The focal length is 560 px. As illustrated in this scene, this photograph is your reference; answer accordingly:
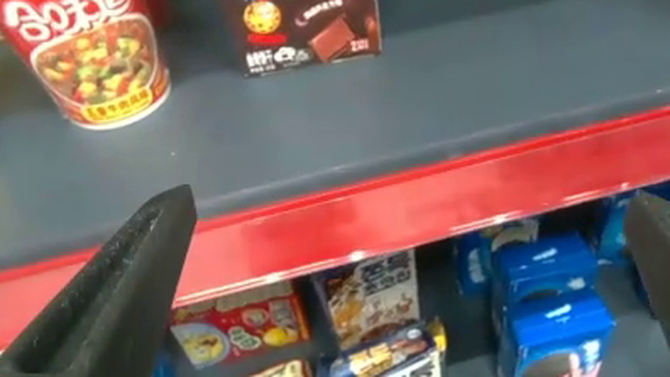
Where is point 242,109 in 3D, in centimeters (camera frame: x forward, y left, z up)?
(34.1, 5.4, 4.7)

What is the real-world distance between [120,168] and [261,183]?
0.084 meters

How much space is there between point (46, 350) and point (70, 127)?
29.5cm

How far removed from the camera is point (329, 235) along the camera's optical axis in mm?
284

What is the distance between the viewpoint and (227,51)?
39.2 centimetres

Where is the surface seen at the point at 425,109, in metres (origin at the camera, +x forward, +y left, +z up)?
(0.319, -0.052, 0.045)

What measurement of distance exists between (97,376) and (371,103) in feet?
0.867

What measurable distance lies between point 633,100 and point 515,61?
0.074 m

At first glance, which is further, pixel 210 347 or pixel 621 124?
pixel 210 347

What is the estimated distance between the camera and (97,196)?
0.298m

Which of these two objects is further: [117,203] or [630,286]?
[630,286]

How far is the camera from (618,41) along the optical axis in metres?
0.345

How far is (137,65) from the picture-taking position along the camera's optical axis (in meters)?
0.328

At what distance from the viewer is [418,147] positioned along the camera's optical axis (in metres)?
0.293

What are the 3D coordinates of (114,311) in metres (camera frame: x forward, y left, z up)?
(0.089, 0.035, -0.020)

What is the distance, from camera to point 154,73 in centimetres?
34.2

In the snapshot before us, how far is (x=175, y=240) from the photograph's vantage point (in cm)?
11.6

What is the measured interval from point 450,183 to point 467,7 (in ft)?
0.568

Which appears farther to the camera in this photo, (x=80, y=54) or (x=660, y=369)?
(x=660, y=369)

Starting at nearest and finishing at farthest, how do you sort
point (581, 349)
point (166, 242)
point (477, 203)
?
1. point (166, 242)
2. point (477, 203)
3. point (581, 349)

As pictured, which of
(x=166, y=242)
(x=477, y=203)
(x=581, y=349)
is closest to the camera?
(x=166, y=242)

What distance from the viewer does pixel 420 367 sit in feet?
1.579

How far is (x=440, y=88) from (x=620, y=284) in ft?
1.620
